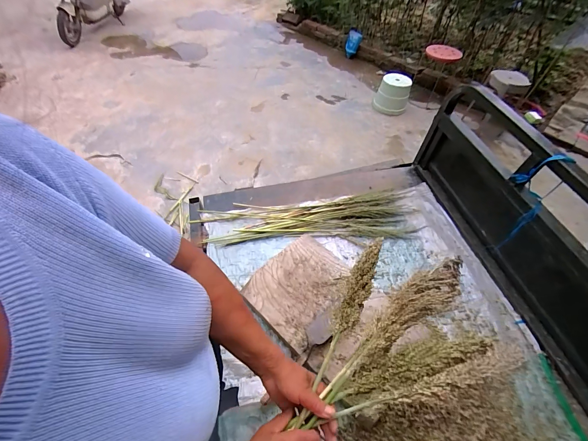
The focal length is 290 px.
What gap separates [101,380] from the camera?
22.2 cm

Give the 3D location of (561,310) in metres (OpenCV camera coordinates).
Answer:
(0.737, 0.247, 0.792)

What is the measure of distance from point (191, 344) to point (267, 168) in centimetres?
171.9

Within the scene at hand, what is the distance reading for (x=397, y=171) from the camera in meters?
1.263

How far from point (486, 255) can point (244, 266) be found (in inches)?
32.06

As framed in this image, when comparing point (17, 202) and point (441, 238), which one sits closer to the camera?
point (17, 202)

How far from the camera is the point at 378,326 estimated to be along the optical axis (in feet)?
1.583

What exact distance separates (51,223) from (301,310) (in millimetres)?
694

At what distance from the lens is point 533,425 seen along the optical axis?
0.721 meters

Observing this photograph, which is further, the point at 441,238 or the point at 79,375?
the point at 441,238

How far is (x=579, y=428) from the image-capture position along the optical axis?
28.41 inches

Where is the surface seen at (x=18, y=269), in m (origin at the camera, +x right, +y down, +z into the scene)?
(-0.179, 0.032, 0.188)

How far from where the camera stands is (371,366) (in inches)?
18.22

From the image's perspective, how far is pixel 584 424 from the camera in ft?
2.392

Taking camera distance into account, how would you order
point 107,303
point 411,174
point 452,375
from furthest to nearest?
point 411,174 > point 452,375 > point 107,303

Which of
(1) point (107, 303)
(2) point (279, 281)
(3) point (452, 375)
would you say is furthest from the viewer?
(2) point (279, 281)

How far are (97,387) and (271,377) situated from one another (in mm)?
271

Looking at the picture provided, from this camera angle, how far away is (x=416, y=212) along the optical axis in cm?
110.0

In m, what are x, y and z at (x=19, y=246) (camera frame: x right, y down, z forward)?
(-0.182, 0.017, 0.191)

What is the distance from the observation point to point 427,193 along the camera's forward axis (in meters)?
1.175

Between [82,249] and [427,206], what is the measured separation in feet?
3.789

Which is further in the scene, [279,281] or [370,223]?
[370,223]

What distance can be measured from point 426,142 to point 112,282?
3.948 ft
